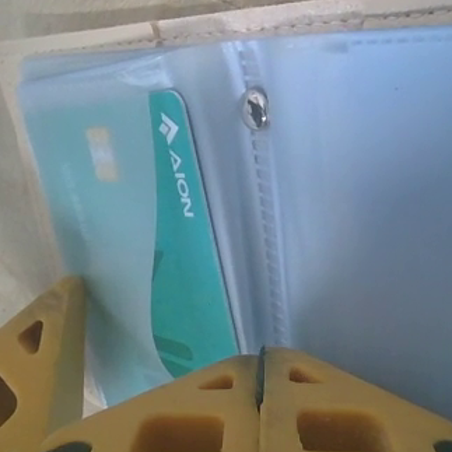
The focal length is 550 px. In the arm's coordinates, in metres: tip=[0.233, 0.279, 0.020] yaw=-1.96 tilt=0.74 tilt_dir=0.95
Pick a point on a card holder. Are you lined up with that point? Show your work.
Card holder: at (445, 2)
Spot straight below the gripper: (300, 351)
Error right in the picture ≈ 0.022 m
Error up in the picture ≈ 0.061 m
Picture right, in the arm's axes = (cos(yaw), sin(yaw)) = (cos(-1.96), sin(-1.96)) = (-0.379, -0.925)
Picture up, in the arm's axes = (-sin(yaw), cos(yaw)) = (0.925, -0.379)
Move = error right * picture right + error up * picture up = 0.022 * (-0.379, -0.925) + 0.061 * (0.925, -0.379) = (0.048, -0.043) m
New position = tip + move = (0.233, 0.279) + (0.048, -0.043) = (0.281, 0.236) m
Length of the move = sqrt(0.048^2 + (-0.043)^2) = 0.064 m
Lined up (within 0.02 m)? 0.064 >= 0.02, so no
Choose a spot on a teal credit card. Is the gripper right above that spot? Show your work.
Teal credit card: at (191, 252)
Spot straight below the gripper: (300, 351)
Error right in the picture ≈ -0.022 m
Error up in the picture ≈ 0.015 m
Picture right, in the arm's axes = (cos(yaw), sin(yaw)) = (cos(-1.96), sin(-1.96)) = (-0.379, -0.925)
Picture up, in the arm's axes = (-sin(yaw), cos(yaw)) = (0.925, -0.379)
Move = error right * picture right + error up * picture up = -0.022 * (-0.379, -0.925) + 0.015 * (0.925, -0.379) = (0.022, 0.015) m
New position = tip + move = (0.233, 0.279) + (0.022, 0.015) = (0.255, 0.294) m
Length of the move = sqrt(0.022^2 + 0.015^2) = 0.027 m
Lined up (within 0.02 m)? 0.027 >= 0.02, so no
